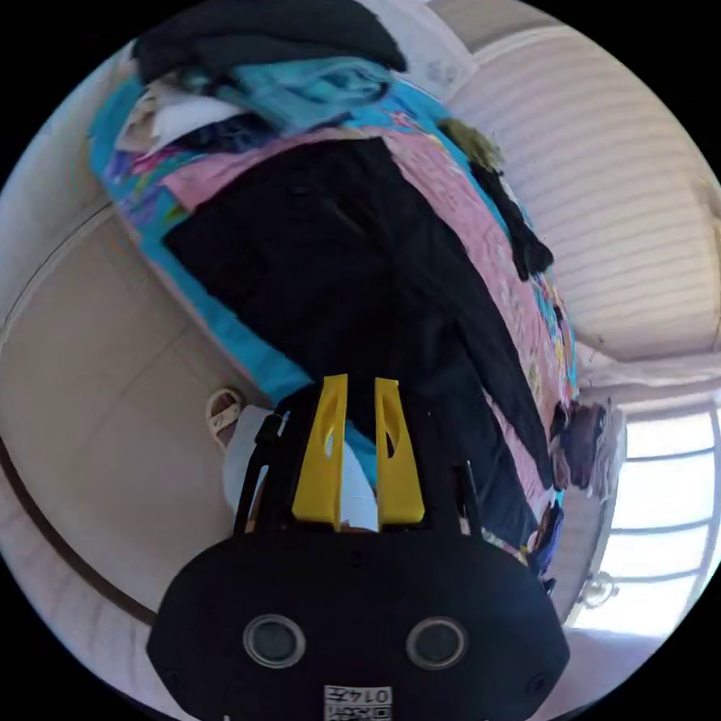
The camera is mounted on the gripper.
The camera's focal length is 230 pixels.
(1) What depth would a depth sensor at the camera report for the point at (274, 299)?
Solution: I'd say 24.8 centimetres.
(2) Depth ordering question: the point at (538, 205) in front of the point at (182, 343) relative to the camera?
Solution: No.
(3) Tell me the distance from the viewpoint to the point at (531, 414).
Solution: Around 56.2 centimetres.
(4) The point at (512, 499): more than 19 centimetres from the lens or not?
Solution: Yes.
(5) For my depth test, please say which of the point at (222, 287) and the point at (401, 173) is the farther object.
Solution: The point at (401, 173) is deeper.
(6) what's the real distance the point at (274, 299) to the point at (512, 499)
Solution: ~65.3 centimetres
